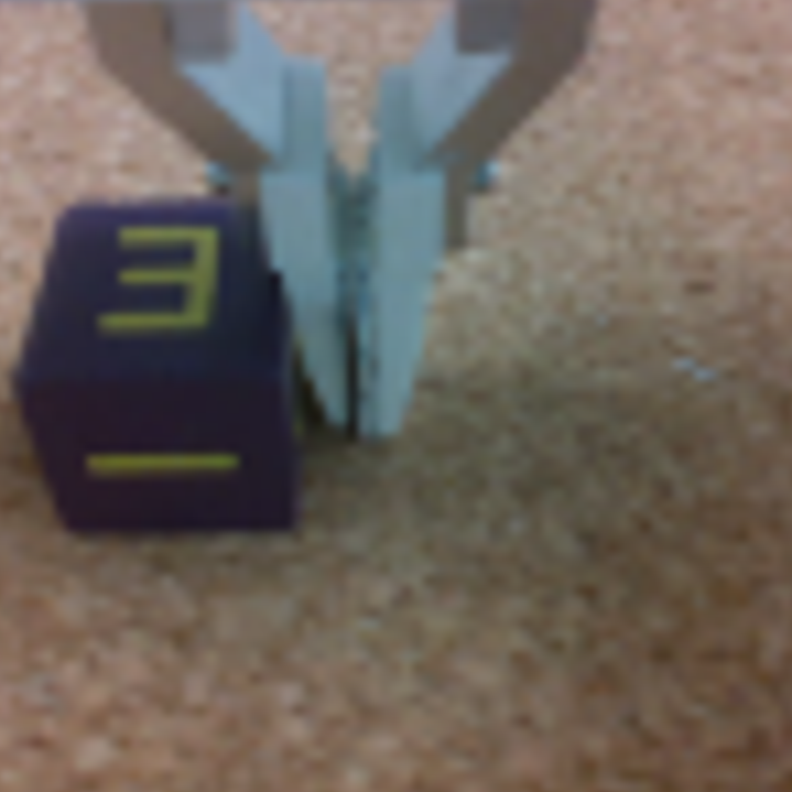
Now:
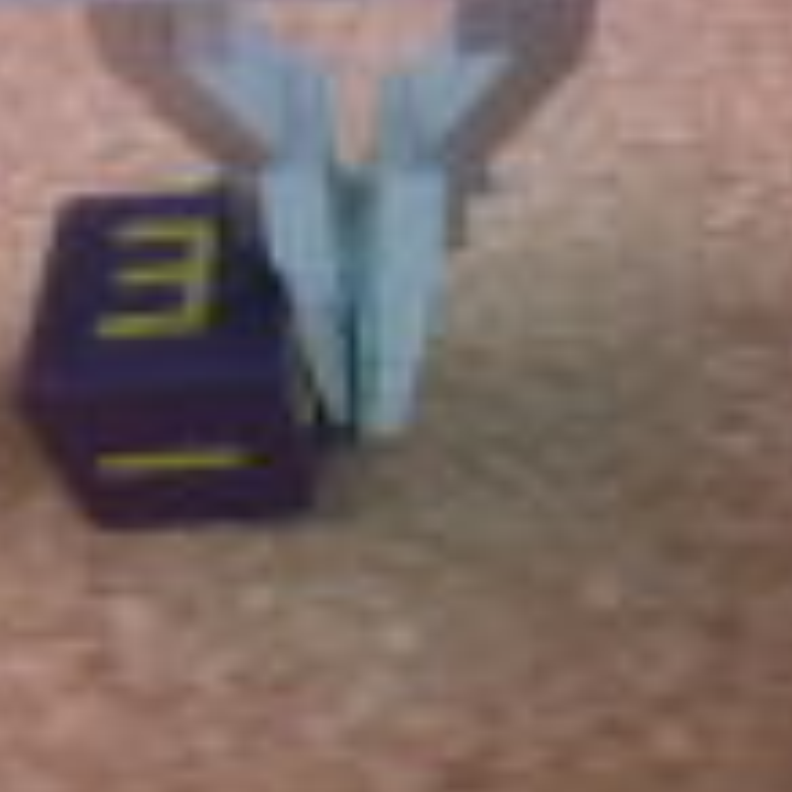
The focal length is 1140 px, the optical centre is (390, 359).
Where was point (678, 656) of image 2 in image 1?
[132, 665]
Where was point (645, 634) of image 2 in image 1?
[106, 644]
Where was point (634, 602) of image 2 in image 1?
[105, 612]
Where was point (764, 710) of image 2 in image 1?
[204, 716]
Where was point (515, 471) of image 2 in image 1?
[22, 487]
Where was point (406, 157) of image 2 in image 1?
moved
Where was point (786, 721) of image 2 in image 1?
[223, 726]
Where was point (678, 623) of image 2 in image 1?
[143, 632]
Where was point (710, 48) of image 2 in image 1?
[343, 82]
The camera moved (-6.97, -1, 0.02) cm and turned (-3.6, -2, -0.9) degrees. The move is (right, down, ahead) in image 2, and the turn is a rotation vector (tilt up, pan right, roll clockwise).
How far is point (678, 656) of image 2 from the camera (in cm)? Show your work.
Same point in image 1: (132, 665)
Lens distortion: small
With the camera's turn undone = (132, 665) rotated by (3.6, 2, 0.9) degrees = (173, 584)
Shift in x = 173 - 678 = -505 px
Pixels from centre = 173 - 390 = -217 px
Depth = (focal length × move right - pixels from centre × move ahead) / shift = (1140 × (-6.97) - (-217) × 0.02) / (-505) = (-7945.8 - (-4.34)) / (-505) = -7941.46 / (-505) = 15.7 cm
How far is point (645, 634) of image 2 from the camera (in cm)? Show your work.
Same point in image 1: (106, 644)
Lens distortion: small
With the camera's turn undone = (106, 644) rotated by (3.6, 2, 0.9) degrees = (148, 563)
Shift in x = 148 - 645 = -497 px
Pixels from centre = 148 - 390 = -242 px
Depth = (focal length × move right - pixels from centre × move ahead) / shift = (1140 × (-6.97) - (-242) × 0.02) / (-497) = (-7945.8 - (-4.84)) / (-497) = -7940.96 / (-497) = 16.0 cm
